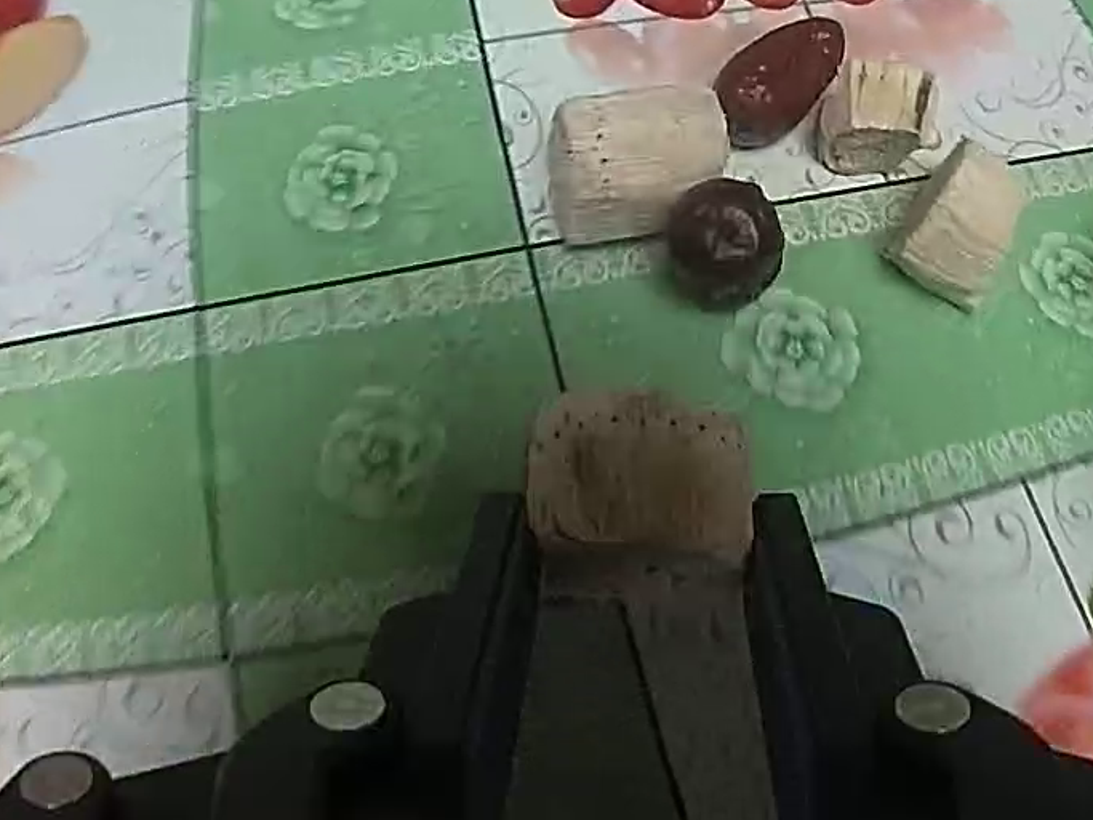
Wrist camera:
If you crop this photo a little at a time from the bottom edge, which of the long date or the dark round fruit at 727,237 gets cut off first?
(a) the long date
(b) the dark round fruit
b
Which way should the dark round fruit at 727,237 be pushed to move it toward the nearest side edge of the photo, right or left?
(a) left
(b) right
b
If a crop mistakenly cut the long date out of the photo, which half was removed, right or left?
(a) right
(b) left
a
